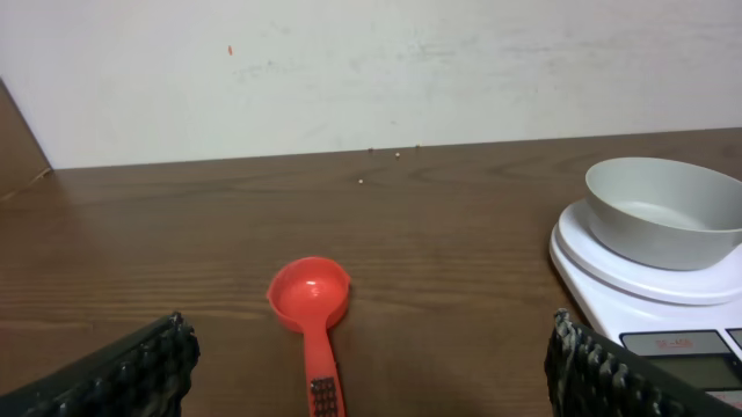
Query: The scale near x=666, y=312: nearer than 17 centimeters to the end effector's fingertips?
Result: No.
Query: What lateral correction lines the TCP up with the red scoop near x=307, y=291? Use cm. A rough figure will do. Answer in a sentence.
Result: My estimate is 6 centimeters to the left.
Query: How far is it, along the gripper's heading, from the fingertips to the red scoop near x=307, y=291? Use cm. A rough figure will do. Tell me briefly.
Result: 19 centimeters from the fingertips.
